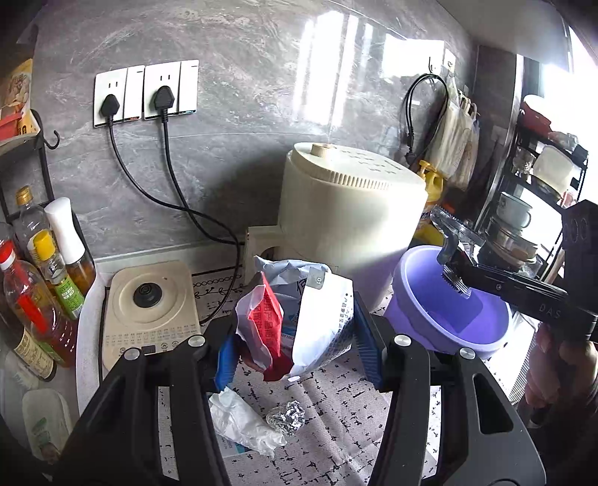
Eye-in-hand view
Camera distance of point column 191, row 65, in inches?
Seen from the camera, point column 191, row 65 lies at a depth of 9.6 inches.
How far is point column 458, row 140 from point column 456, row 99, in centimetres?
Measured point to point, point column 458, row 140 and point column 456, row 99 are 12.6 centimetres apart.
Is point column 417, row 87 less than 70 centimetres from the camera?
Yes
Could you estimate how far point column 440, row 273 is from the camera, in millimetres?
The estimated depth of point column 440, row 273 from the camera is 331 millimetres.
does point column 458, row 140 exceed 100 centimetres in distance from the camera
No
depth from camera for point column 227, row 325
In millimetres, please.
The z-distance from the camera to point column 227, row 325 is 91 millimetres.
